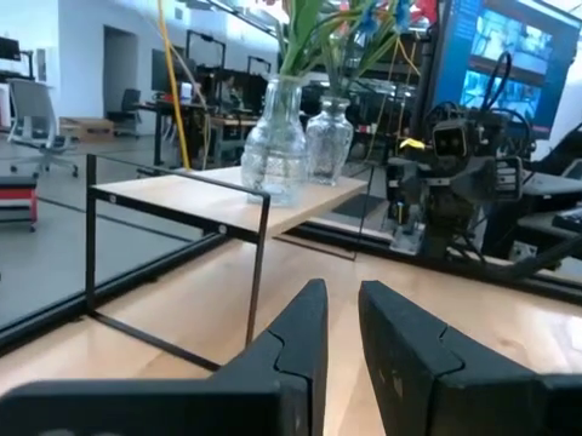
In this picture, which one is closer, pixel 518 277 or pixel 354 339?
pixel 354 339

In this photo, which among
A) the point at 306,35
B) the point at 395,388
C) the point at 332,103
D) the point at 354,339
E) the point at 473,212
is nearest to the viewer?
the point at 395,388

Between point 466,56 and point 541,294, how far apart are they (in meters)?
0.716

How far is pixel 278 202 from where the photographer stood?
429mm

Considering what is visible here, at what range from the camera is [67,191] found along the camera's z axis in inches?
148.21

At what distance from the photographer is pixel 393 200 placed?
0.601 metres

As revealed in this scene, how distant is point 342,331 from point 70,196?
3771 mm

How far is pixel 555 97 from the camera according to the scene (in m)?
1.377

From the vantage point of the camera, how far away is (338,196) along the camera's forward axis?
52.1 cm

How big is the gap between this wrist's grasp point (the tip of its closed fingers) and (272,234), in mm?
255

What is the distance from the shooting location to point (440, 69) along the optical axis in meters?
1.035

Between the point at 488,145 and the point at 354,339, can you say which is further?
the point at 488,145

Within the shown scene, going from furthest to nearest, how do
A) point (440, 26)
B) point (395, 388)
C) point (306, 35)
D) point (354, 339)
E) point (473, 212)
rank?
point (440, 26) → point (473, 212) → point (354, 339) → point (306, 35) → point (395, 388)

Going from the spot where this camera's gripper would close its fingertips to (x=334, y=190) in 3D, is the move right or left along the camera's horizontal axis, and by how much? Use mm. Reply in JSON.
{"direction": "right", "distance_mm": 48}

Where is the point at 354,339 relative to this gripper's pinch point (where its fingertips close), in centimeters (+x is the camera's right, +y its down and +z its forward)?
(6.1, 12.2, 34.6)

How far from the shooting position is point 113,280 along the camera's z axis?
488mm

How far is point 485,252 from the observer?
3.314 feet

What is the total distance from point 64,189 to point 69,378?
13.320ft

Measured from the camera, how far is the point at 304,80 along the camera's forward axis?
402mm

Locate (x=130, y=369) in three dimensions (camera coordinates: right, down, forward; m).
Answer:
(-0.146, 0.139, 0.359)

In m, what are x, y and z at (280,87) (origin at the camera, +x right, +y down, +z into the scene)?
(-0.010, -0.132, 0.399)

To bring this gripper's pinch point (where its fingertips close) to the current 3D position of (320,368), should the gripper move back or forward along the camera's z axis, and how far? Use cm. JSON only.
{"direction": "back", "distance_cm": 4.2}

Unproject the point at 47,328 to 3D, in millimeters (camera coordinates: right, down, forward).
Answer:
(-246, 113, 402)

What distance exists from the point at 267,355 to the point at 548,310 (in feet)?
2.263

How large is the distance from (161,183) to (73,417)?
17.14 inches

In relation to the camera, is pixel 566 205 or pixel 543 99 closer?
pixel 566 205

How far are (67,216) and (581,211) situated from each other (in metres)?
3.314
